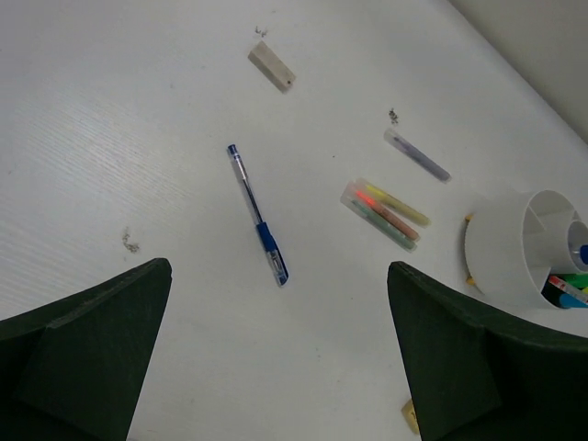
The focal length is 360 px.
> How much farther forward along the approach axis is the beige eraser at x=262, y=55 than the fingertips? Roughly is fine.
304 millimeters
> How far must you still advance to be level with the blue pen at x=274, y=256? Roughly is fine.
125 millimeters
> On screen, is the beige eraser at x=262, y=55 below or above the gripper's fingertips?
above
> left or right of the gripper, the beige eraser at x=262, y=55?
left
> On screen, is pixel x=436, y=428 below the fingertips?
yes
